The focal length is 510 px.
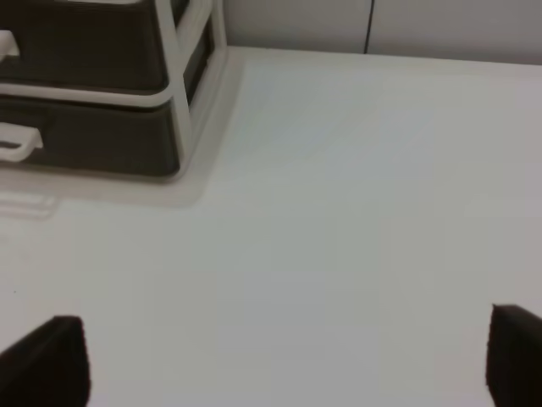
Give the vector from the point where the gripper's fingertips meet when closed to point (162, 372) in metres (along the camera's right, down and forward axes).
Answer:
(-0.084, 0.091, 0.260)

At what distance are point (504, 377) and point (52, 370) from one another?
0.094 metres

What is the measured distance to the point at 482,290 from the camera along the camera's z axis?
42.3 cm

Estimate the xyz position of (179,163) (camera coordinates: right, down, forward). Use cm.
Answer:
(-8.7, -4.3, 49.5)

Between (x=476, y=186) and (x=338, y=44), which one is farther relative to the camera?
(x=338, y=44)

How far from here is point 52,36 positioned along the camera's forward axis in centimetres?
38.3

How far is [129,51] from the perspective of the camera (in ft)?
1.274

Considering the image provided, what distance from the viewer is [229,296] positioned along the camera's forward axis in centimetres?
42.1

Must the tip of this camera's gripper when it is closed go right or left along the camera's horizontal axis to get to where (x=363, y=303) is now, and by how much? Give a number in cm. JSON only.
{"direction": "right", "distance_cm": 7.2}

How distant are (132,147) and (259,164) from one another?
0.419ft

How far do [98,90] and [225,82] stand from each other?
0.704 feet

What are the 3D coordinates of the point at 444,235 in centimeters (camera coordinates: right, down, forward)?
(15.7, 2.5, 46.0)

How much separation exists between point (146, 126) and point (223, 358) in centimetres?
20.3

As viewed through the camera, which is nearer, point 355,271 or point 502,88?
point 355,271

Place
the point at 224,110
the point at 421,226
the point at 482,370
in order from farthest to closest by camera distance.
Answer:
the point at 224,110, the point at 421,226, the point at 482,370

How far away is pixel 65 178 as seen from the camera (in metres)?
0.506

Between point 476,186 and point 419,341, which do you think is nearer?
point 419,341

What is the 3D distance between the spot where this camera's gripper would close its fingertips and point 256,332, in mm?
288

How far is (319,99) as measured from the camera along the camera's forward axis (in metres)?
0.585

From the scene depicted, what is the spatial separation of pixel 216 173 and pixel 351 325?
0.204m

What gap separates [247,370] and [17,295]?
0.660 feet

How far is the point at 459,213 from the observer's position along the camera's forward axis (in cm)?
47.6

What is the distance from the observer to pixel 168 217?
47.5 cm

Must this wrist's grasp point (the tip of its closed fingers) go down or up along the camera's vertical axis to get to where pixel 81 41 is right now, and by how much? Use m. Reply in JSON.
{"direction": "up", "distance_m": 0.154}

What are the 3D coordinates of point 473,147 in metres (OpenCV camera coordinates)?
(0.212, -0.062, 0.533)

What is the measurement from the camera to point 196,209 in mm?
481

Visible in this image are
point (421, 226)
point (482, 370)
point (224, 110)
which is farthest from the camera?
point (224, 110)
